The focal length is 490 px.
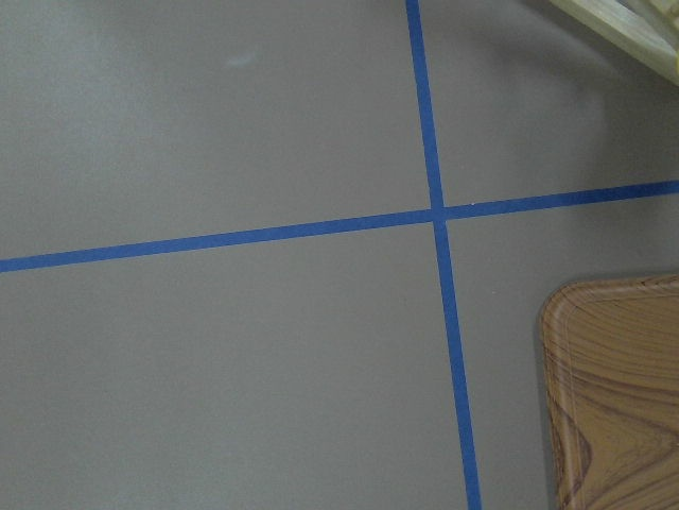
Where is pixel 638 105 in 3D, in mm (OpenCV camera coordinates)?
(228, -115, 374)

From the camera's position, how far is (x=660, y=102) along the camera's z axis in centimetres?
37.3

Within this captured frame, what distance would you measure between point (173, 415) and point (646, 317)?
36.1 centimetres

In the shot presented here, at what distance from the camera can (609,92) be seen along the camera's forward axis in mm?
376

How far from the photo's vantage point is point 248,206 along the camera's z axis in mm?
390

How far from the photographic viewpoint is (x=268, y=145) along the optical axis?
0.39m

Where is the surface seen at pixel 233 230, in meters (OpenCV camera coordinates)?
(-0.084, -0.021, 0.390)

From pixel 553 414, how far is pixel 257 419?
0.722ft

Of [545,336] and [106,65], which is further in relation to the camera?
[106,65]

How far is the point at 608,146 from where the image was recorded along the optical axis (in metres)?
0.37

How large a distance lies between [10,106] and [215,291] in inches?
9.21

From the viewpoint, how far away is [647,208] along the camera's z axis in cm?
37.0

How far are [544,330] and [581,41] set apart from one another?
0.22 metres

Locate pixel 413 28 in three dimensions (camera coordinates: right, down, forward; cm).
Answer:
(5.8, -18.1, 38.9)

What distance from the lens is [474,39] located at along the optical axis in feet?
1.26

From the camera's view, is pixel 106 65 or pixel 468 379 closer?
pixel 468 379

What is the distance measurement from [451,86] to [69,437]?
0.41 meters

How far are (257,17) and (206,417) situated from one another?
320 millimetres

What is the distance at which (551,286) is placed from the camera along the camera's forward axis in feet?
1.22

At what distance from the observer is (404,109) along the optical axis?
0.39 metres
